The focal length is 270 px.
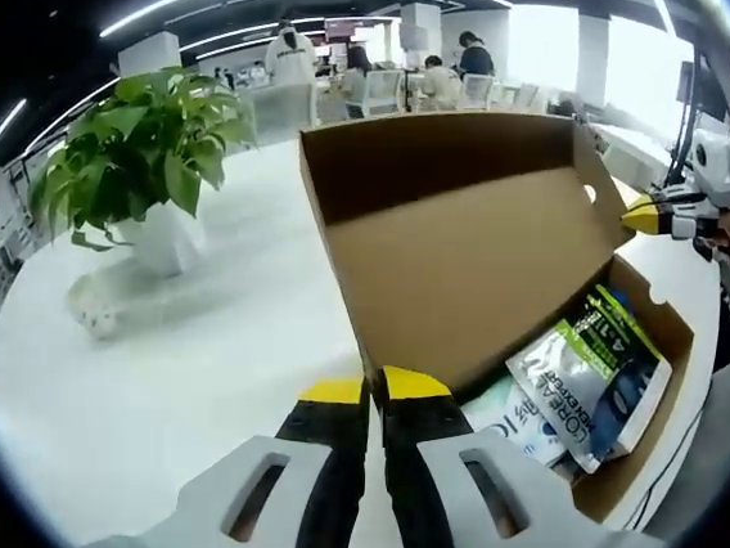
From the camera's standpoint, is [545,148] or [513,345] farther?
[545,148]

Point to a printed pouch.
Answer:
(587, 385)

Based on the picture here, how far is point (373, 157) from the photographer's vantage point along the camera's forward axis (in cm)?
15.7

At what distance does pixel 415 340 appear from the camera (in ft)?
0.498

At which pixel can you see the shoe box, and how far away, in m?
(477, 269), 0.171 m

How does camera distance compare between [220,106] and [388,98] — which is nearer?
[220,106]

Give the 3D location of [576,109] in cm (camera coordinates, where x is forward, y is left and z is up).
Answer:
(271.6, -334.4, 249.0)

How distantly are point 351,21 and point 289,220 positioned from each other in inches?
130.66

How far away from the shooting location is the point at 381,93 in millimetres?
2318

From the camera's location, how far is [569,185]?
0.215 meters

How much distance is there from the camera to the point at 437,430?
6.9 cm

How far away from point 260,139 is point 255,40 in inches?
199.62

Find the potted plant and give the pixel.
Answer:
[138,147]

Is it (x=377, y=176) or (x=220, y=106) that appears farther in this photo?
(x=220, y=106)

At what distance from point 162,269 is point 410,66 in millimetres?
3843

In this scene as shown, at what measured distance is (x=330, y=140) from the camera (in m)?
0.141

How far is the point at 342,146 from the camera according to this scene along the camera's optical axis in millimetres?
146

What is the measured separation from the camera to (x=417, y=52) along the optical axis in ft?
8.914

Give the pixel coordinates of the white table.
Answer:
(202, 365)

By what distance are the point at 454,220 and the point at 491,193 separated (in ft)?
0.162

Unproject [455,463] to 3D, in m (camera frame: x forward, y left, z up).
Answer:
(0.053, -0.022, -0.048)
